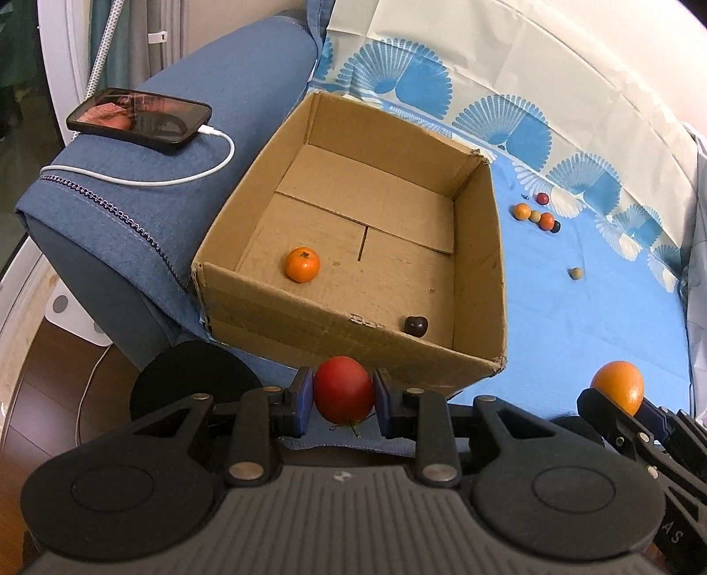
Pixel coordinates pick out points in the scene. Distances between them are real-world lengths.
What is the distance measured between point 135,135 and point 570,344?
684mm

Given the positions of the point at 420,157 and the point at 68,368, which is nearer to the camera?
the point at 420,157

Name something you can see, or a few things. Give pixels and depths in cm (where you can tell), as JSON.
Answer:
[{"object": "dark round fruit", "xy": [415, 327]}, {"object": "open cardboard box", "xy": [479, 247], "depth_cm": 39.3}, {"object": "small orange tangerine", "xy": [303, 264], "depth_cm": 35.4}, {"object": "red tomato", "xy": [343, 389], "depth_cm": 12.7}]

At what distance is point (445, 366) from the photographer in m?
0.281

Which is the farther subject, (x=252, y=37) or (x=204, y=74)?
(x=252, y=37)

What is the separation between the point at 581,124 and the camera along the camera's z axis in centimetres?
59.9

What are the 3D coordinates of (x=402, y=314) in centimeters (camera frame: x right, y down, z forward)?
(6.9, 2.2, 38.9)

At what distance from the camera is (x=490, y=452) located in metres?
0.071

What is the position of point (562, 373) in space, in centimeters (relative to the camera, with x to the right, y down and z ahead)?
(35.5, 12.6, 44.2)

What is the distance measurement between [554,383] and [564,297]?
0.191m

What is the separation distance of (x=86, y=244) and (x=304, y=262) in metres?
0.223

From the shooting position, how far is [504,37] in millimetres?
499

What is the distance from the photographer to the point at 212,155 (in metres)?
0.285

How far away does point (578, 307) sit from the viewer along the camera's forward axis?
525 mm

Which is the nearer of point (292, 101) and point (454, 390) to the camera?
point (454, 390)

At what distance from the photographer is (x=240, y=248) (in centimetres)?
35.5

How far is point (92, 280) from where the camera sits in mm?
241

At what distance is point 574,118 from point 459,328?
69.9 cm
